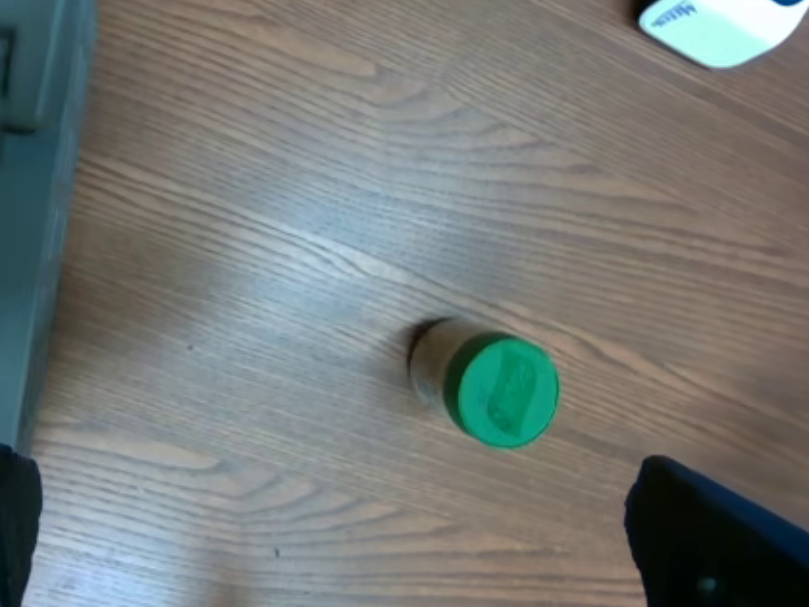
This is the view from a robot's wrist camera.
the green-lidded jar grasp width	60 mm.
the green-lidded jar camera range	361 mm.
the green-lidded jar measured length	97 mm.
